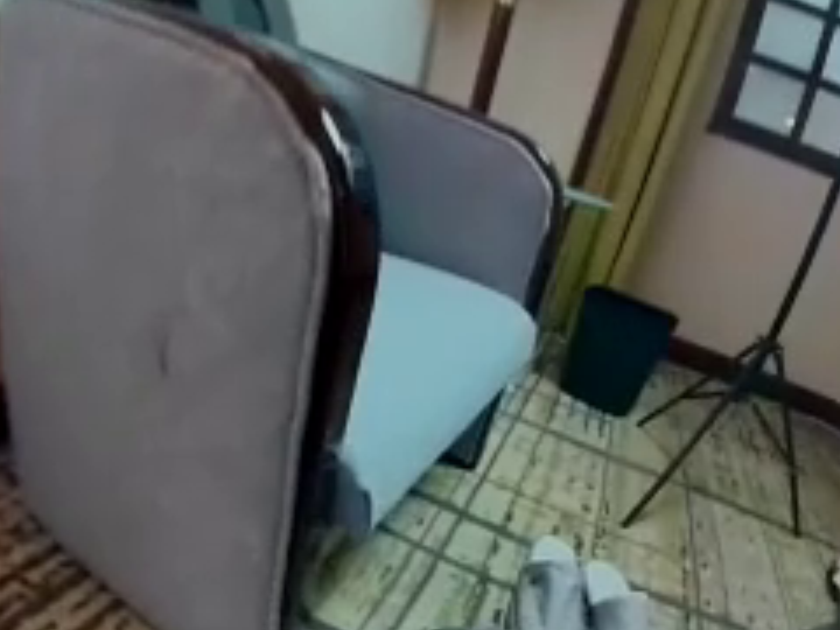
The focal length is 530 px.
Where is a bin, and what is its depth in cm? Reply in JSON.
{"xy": [617, 348], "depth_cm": 146.0}
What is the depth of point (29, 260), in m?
0.46
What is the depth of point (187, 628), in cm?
51.0
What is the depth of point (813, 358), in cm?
188.2
